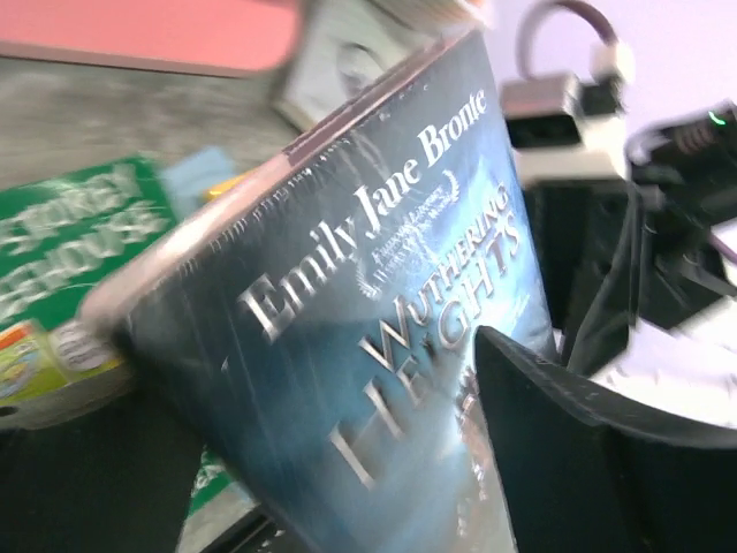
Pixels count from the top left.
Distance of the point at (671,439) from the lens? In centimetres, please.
The camera is 5.6 centimetres from the point at (671,439).

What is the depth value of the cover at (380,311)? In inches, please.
Close to 5.0 inches.

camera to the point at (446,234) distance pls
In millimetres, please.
Around 147 millimetres.

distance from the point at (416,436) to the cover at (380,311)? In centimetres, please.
I'd say 4.5 centimetres.

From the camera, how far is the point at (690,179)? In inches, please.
Maybe 10.8 inches.

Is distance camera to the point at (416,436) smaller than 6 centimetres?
no

